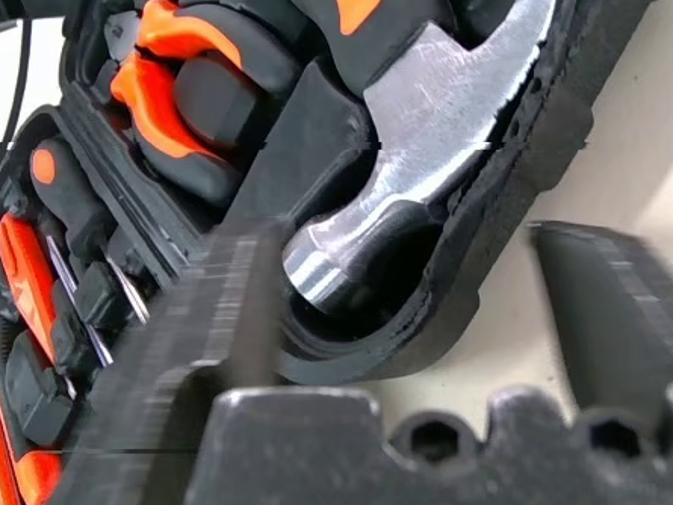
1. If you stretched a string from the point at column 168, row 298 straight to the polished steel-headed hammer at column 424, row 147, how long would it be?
roughly 6.5cm
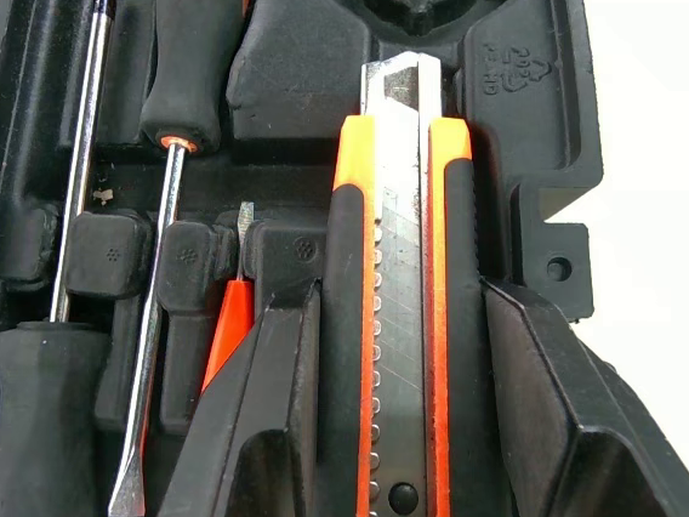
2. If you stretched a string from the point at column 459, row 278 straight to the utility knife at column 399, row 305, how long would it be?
roughly 1.2cm
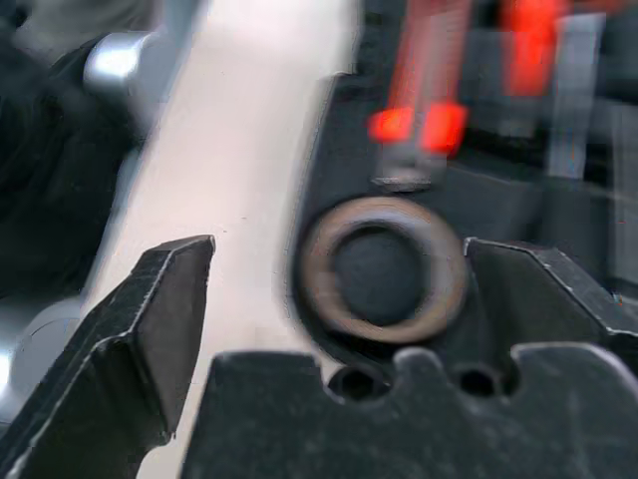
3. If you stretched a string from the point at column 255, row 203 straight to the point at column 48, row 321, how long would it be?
roughly 20.4cm
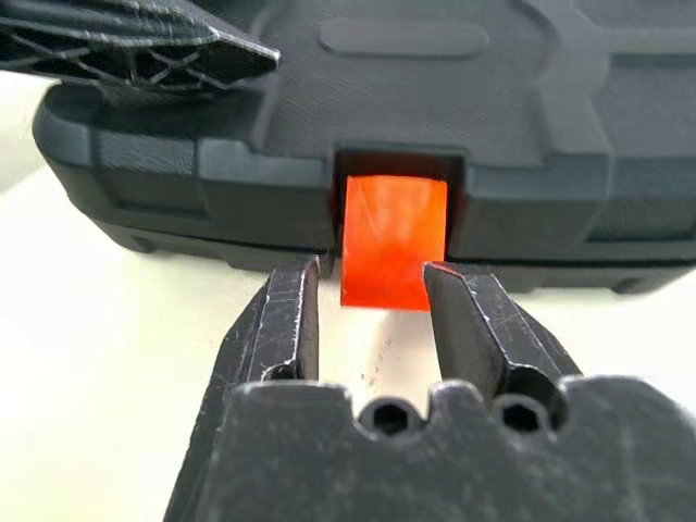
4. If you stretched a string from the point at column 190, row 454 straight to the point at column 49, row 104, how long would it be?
roughly 12.3cm
